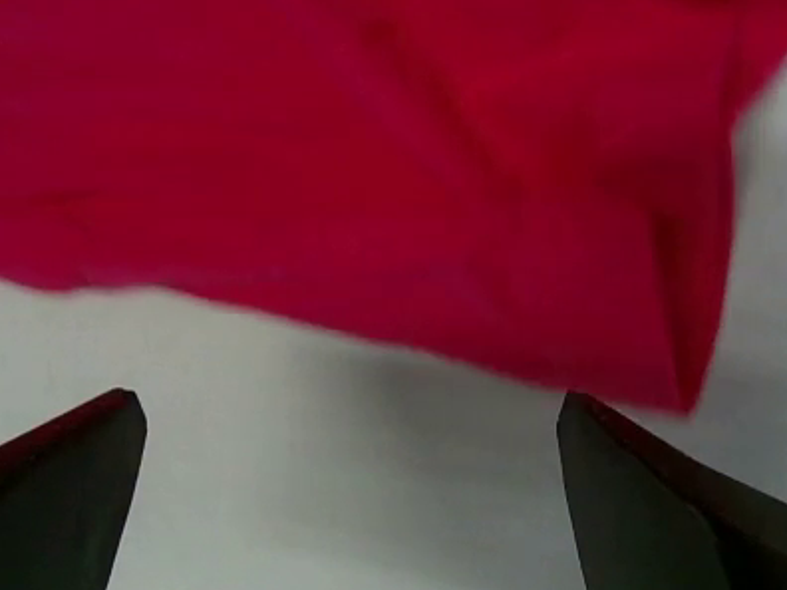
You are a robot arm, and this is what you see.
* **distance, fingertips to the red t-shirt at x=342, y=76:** 8.6 centimetres
